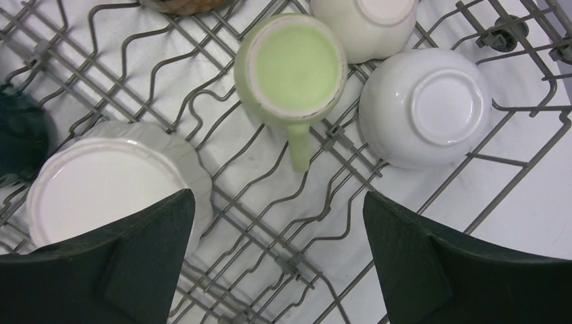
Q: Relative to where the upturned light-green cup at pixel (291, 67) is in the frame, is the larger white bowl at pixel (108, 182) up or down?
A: down
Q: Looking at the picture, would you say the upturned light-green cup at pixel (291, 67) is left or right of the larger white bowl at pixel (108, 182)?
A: right
